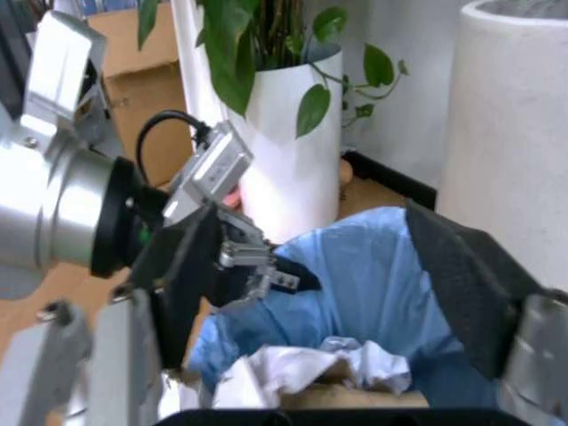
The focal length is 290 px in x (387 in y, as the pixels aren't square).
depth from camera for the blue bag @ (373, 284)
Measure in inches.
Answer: 11.6 in
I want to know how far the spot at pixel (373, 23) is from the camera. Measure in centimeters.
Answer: 101.7 cm
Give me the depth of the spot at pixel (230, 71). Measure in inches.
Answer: 25.8 in
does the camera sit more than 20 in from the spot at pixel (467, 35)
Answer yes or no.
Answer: No
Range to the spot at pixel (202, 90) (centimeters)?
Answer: 115.7 cm
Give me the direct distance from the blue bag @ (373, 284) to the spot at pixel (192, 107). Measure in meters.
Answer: 1.038 m
